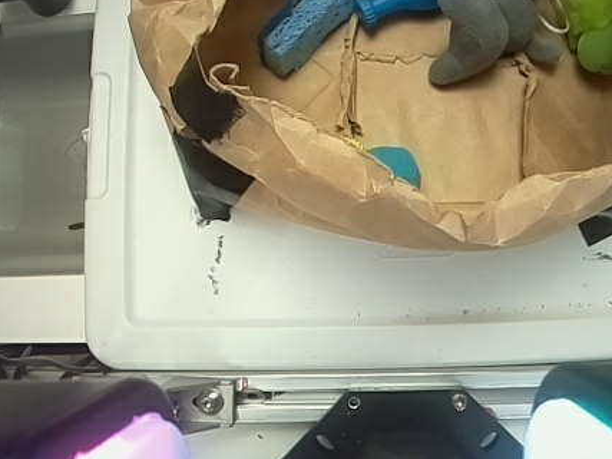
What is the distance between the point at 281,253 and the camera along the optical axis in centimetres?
29.5

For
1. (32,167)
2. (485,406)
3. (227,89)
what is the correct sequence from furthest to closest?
(32,167) → (485,406) → (227,89)

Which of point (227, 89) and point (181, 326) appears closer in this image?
point (227, 89)

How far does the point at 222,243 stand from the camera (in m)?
0.300

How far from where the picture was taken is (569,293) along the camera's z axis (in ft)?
0.892

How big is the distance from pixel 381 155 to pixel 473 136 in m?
0.067

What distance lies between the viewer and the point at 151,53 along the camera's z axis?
0.640 feet

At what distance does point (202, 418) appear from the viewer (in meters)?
0.288

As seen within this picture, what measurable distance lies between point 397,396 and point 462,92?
0.189 meters

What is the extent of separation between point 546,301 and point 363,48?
19.5 cm

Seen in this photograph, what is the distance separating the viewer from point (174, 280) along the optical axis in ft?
0.988

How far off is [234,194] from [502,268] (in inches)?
6.47

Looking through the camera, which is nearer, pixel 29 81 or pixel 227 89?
pixel 227 89

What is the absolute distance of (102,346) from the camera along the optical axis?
11.92 inches

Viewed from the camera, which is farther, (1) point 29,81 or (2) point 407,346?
(1) point 29,81

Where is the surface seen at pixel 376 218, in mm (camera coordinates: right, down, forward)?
(25, -4, 172)

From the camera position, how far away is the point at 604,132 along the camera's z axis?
0.914 feet

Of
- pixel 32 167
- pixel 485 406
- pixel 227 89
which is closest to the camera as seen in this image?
pixel 227 89

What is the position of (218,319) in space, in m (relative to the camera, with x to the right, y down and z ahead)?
(-0.054, 0.055, 0.295)

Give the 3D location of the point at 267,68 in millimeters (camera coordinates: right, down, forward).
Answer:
(-25, -103, 304)

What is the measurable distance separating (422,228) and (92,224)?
0.234m

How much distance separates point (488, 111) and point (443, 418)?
0.186 metres

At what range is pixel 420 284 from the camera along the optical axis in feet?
0.928
